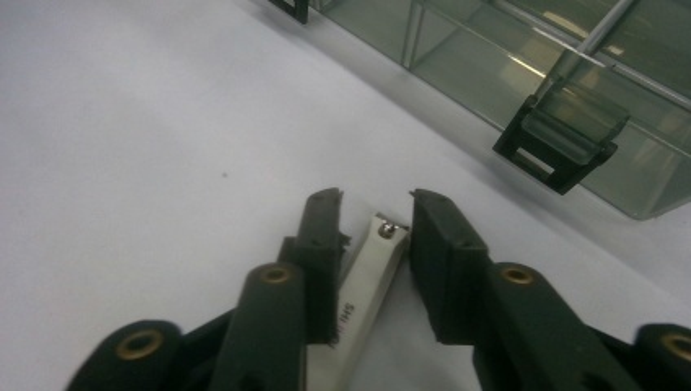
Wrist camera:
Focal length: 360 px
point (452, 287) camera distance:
7.0 cm.
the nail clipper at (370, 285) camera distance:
9.0 cm.
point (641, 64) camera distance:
13.7 cm.
